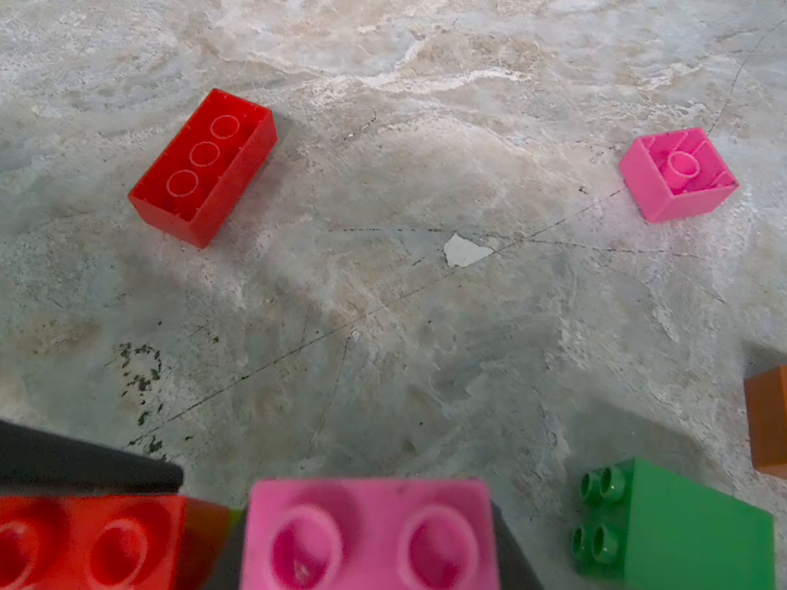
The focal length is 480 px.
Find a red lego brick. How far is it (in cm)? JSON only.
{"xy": [185, 197], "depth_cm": 19.9}
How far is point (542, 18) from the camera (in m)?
0.29
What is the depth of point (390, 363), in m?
0.19
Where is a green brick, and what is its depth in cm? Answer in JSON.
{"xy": [668, 538], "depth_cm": 13.6}
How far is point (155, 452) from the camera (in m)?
0.17
